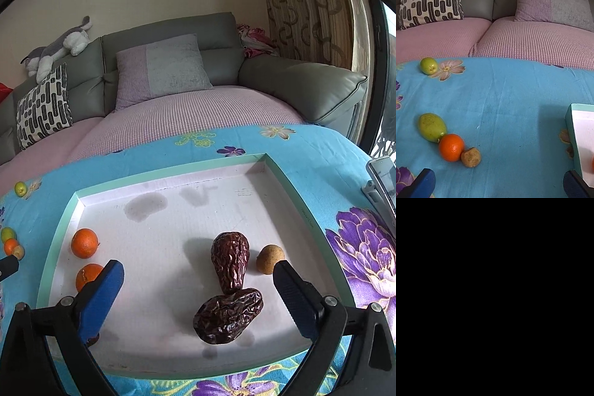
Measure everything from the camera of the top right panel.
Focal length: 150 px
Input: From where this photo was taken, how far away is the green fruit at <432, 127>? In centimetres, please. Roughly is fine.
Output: Around 20 centimetres.
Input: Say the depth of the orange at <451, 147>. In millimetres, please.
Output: Around 174 millimetres.
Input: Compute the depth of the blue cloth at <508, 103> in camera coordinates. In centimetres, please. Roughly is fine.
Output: Around 26 centimetres.
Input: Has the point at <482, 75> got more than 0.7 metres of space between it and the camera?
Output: No.
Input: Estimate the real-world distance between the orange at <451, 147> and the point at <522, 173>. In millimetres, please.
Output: Around 92 millimetres.
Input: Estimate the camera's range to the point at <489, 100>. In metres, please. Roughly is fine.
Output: Around 0.26 metres.
